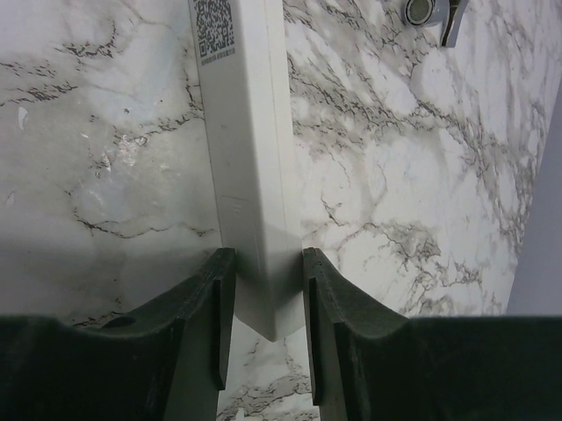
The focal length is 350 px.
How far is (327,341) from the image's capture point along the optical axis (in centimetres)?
7.7

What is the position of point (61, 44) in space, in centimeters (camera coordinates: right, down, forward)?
(-7.0, -5.3, 10.8)

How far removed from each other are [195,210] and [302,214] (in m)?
0.066

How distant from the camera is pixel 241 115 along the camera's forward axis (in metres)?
0.122

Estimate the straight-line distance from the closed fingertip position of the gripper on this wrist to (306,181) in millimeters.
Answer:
58

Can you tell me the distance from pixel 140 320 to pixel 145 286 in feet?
0.217

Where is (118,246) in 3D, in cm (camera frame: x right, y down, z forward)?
(-6.1, 1.3, 12.8)

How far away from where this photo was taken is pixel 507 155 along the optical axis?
1.409 ft

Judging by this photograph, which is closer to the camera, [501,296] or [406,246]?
[406,246]

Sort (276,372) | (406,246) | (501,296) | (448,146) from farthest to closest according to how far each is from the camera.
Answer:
1. (501,296)
2. (448,146)
3. (406,246)
4. (276,372)

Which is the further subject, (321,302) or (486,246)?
(486,246)

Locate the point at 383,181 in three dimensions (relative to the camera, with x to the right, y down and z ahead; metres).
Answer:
(0.070, -0.022, 0.243)

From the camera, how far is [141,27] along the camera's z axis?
0.123m

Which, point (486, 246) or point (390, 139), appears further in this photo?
point (486, 246)

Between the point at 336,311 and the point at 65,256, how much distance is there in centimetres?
9.4

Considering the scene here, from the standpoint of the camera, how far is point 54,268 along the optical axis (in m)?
0.114

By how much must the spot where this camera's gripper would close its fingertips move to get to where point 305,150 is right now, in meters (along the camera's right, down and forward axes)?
(0.018, -0.053, 0.038)

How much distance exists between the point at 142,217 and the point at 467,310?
397 mm

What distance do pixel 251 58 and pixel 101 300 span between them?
0.334 feet

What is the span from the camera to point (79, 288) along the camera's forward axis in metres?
0.120

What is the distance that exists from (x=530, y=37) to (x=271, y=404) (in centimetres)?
51.9

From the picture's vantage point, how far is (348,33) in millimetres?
198

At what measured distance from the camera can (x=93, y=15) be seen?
11.3cm

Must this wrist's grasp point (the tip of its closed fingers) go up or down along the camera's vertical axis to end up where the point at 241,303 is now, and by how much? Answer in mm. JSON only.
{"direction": "down", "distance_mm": 21}

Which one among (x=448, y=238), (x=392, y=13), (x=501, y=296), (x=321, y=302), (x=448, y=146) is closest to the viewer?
(x=321, y=302)

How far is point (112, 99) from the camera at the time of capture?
0.120m

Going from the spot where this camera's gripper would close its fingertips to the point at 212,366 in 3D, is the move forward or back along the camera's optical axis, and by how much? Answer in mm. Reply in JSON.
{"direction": "back", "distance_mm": 49}
